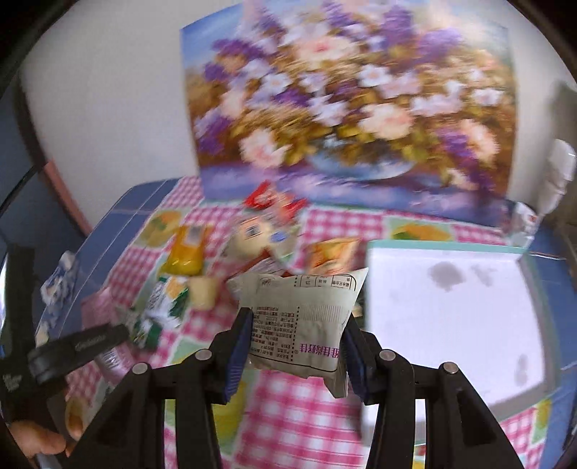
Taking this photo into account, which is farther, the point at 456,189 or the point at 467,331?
the point at 456,189

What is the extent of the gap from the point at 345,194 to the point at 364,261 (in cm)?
12.6

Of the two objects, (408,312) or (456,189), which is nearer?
(408,312)

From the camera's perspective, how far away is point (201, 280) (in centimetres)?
25.4

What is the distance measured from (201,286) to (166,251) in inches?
6.34

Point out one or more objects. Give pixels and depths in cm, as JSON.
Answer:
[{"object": "white tray", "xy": [450, 317], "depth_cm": 20.4}, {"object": "flower painting", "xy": [342, 104], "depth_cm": 26.4}, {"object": "pale green-grey snack packet", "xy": [303, 317], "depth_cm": 10.2}, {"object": "green-white packet", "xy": [162, 310], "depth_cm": 24.6}]

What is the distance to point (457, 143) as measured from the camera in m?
0.233

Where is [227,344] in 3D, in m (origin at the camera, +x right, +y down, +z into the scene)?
(-0.026, 0.037, 0.083)

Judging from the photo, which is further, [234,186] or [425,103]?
[234,186]

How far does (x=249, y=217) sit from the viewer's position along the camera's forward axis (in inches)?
11.72

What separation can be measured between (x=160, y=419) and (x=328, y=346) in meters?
0.077

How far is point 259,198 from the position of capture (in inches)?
13.02

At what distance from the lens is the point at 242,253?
0.295 m

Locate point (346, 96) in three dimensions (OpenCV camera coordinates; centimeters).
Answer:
(7.8, -22.8, 25.4)

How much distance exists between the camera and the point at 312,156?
0.326 metres

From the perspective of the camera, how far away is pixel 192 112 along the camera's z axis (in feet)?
1.074

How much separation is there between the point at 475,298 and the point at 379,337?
14.6 cm

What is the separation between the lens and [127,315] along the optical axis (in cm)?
24.7
